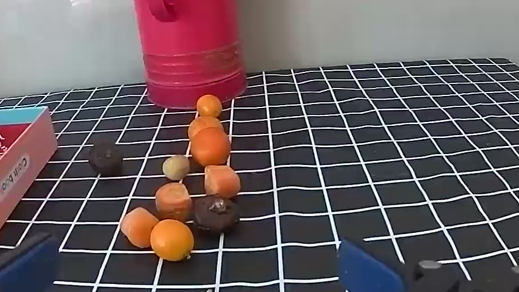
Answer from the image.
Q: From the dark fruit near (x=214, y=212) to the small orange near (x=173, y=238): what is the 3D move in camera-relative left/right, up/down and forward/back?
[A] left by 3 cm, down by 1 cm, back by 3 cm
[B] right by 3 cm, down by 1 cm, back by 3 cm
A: A
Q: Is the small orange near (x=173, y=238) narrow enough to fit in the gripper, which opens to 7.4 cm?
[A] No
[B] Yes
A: B
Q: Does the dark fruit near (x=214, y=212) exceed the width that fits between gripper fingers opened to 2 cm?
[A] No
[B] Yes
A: B
